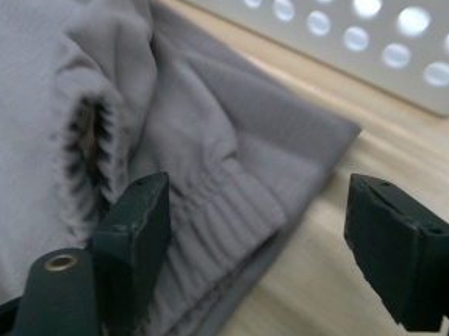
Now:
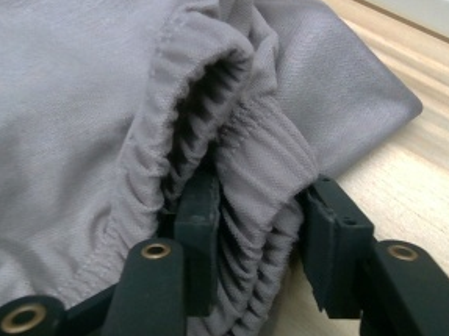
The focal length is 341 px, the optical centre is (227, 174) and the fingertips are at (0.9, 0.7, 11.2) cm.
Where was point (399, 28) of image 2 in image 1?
[321, 72]
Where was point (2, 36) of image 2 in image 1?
out of view
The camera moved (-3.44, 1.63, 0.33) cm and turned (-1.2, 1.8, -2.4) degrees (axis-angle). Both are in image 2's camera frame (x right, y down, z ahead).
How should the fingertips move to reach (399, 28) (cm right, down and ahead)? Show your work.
In image 1: (321, 72)
Lens distortion: small
Without the rotation = (321, 72) rotated by (1.2, -1.8, 2.4) degrees = (314, 69)
Shift in x = 314 - 399 = -85 px
Pixels from centre = 314 - 227 = 87 px
Depth = (focal length * move right - pixels from centre * move ahead) / shift = (341 * (-3.44) - 87 * 0.33) / (-85) = (-1173.04 - 28.71) / (-85) = -1201.75 / (-85) = 14.1 cm
Right of the camera = (x - centre x) * depth / focal length = (399 - 227) * 14.1 / 341 = 7.1 cm
Down from the camera = (y - centre y) * depth / focal length = (28 - 174) * 14.1 / 341 = -6.0 cm
Offset = (right, down, depth) - fingertips = (7.1, -6.0, 14.1) - (0.9, 0.7, 11.2) = (6.2, -6.7, 2.9) cm
Would the fingertips close on that exact spot? no
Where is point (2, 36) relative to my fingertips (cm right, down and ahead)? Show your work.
In image 1: out of view, so can't triangulate
Estimated depth ≈ 12.9 cm
Right of the camera = (x - centre x) * depth / focal length = (2 - 227) * 12.9 / 341 = -8.5 cm
Down from the camera = (y - centre y) * depth / focal length = (36 - 174) * 12.9 / 341 = -5.2 cm
Offset = (right, down, depth) - fingertips = (-8.5, -5.2, 12.9) - (0.9, 0.7, 11.2) = (-9.4, -5.9, 1.7) cm
Would the fingertips close on that exact spot? no
